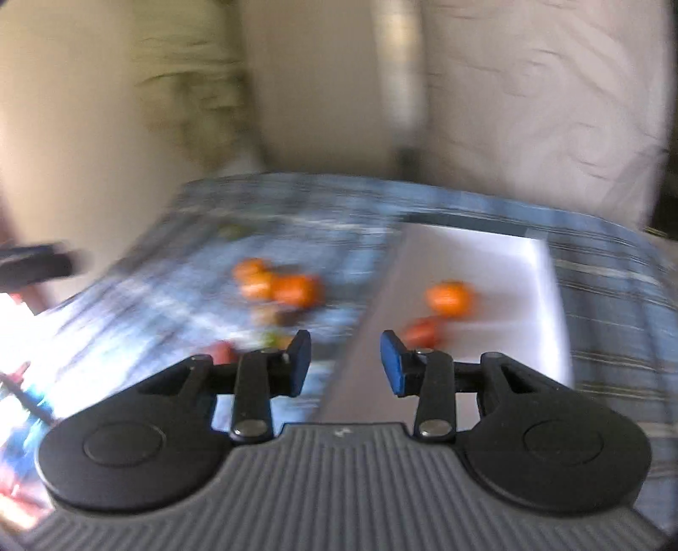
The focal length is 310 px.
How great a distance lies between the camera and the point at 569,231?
0.366 m

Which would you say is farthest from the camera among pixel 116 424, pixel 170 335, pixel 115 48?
pixel 115 48

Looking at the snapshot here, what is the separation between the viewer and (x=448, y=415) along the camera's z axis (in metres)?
0.060

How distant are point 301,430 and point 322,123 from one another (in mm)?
627

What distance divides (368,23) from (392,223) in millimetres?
362

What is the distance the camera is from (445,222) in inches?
14.54

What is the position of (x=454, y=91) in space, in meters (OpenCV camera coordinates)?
(0.203, -0.311, 0.494)

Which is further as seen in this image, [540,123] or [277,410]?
[540,123]

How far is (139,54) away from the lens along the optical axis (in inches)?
17.57

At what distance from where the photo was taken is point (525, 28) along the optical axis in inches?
14.06

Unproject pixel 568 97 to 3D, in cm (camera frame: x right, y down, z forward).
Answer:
(39.7, -28.9, 39.3)

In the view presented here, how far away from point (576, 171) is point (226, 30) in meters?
0.762

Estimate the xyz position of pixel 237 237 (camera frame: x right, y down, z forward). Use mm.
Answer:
(-161, -36, 460)

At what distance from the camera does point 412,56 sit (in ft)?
1.429

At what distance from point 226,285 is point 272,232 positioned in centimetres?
12.1

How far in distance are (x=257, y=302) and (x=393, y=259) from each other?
0.515 feet

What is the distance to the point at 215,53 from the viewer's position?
1.651ft

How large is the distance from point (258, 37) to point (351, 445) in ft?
2.337

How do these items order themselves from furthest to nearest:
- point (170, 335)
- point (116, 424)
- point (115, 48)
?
point (115, 48), point (170, 335), point (116, 424)

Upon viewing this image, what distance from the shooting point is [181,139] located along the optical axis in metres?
0.562

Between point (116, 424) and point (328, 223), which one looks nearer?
point (116, 424)

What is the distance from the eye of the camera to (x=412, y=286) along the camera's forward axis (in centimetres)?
32.3

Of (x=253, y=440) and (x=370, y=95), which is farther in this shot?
(x=370, y=95)
